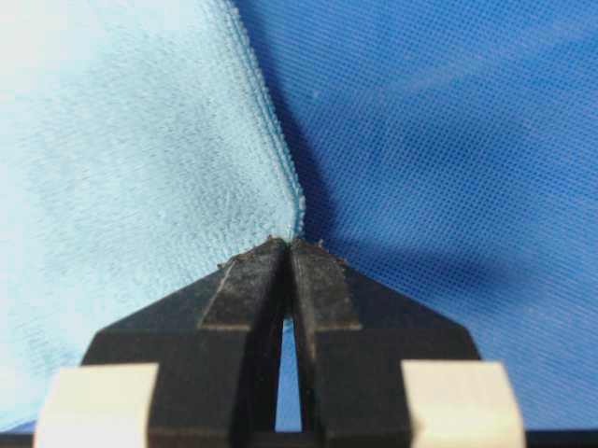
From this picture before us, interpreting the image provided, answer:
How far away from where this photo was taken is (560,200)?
0.488ft

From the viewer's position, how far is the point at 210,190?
0.164m

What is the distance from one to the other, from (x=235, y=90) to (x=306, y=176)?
30 mm

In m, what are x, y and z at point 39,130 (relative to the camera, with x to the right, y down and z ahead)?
(-0.069, -0.028, 0.163)

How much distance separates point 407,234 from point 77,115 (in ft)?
0.306

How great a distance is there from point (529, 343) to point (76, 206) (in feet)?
0.406

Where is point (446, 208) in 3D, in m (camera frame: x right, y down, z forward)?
(0.037, -0.006, 0.150)

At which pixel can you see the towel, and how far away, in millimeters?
[121,168], 164 millimeters

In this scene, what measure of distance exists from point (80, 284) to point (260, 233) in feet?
0.168

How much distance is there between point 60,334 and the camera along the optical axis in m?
0.167

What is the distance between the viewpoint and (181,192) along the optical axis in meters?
0.164

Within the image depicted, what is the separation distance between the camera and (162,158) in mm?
164

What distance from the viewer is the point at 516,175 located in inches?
5.86

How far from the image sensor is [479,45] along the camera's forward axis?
144mm

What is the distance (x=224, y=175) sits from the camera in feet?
0.538
